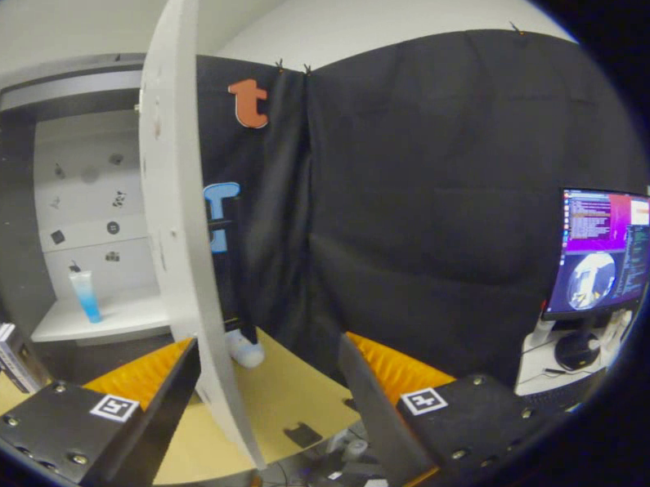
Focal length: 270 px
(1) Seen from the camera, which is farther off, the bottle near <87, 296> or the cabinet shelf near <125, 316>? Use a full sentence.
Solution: Checking the bottle near <87, 296> against the cabinet shelf near <125, 316>, the farther from the camera turns out to be the cabinet shelf.
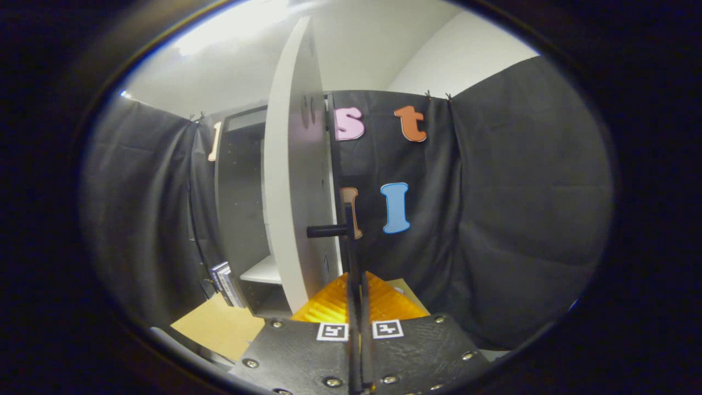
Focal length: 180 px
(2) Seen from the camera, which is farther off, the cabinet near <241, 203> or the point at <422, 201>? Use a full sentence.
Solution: Checking the cabinet near <241, 203> against the point at <422, 201>, the farther from the camera turns out to be the point at <422, 201>.
